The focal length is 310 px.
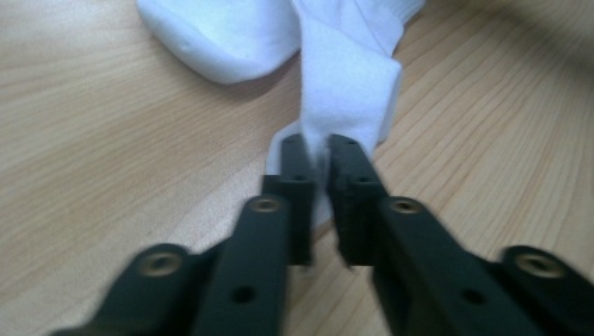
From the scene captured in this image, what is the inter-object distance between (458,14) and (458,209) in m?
0.164

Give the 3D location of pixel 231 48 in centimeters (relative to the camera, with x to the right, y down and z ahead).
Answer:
(-3.4, -6.2, 15.6)

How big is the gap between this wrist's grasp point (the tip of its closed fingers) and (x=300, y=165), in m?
0.017

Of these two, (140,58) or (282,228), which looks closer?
(282,228)

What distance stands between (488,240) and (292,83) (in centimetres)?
12.1

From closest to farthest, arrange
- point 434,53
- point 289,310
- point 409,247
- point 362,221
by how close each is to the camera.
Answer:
1. point 409,247
2. point 362,221
3. point 289,310
4. point 434,53

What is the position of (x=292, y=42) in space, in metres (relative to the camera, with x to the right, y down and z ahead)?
(-0.003, -0.069, 0.167)

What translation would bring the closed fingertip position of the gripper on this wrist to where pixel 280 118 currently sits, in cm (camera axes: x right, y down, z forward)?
(-1.3, -2.0, 4.0)

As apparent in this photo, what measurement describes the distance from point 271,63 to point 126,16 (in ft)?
0.269

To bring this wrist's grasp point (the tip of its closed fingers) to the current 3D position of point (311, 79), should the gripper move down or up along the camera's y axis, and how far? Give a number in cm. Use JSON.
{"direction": "up", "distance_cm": 3.2}

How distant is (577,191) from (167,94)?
0.219m

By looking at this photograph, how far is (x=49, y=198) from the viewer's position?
0.110 meters

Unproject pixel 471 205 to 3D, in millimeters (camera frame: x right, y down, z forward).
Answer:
(84, 18, 145)

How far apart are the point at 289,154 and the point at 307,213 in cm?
2.3

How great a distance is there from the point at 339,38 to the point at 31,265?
0.147m

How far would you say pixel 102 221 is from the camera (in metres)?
0.110

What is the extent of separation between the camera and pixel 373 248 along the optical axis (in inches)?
3.20

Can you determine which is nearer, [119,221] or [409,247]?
[409,247]

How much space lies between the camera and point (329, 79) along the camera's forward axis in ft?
0.424

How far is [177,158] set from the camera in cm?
12.7

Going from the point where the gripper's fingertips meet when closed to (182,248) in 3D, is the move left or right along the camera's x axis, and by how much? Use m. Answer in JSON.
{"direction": "left", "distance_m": 0.029}

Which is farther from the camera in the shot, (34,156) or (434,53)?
(434,53)

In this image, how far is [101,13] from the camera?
0.157m

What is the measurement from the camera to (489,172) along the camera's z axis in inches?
6.18

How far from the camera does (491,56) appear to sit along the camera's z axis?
0.681ft

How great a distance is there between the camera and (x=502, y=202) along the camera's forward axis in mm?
150

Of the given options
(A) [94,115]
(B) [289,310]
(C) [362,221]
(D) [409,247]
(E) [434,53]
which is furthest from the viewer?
(E) [434,53]
